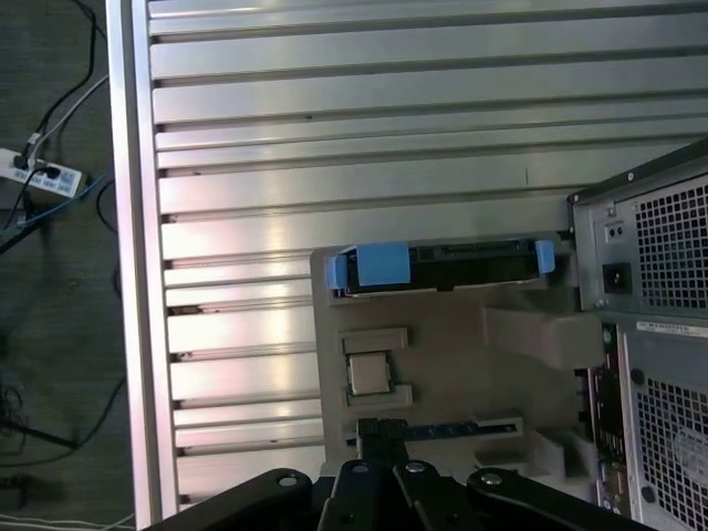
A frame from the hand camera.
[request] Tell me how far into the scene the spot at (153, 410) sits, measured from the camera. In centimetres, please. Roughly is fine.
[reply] 37
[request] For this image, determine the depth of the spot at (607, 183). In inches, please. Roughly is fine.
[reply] 13
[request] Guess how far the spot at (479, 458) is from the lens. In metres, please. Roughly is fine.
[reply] 0.36
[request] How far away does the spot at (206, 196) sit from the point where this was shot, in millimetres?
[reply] 380
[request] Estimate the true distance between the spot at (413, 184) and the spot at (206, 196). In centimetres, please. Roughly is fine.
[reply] 18
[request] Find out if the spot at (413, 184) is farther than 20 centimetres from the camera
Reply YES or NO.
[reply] YES
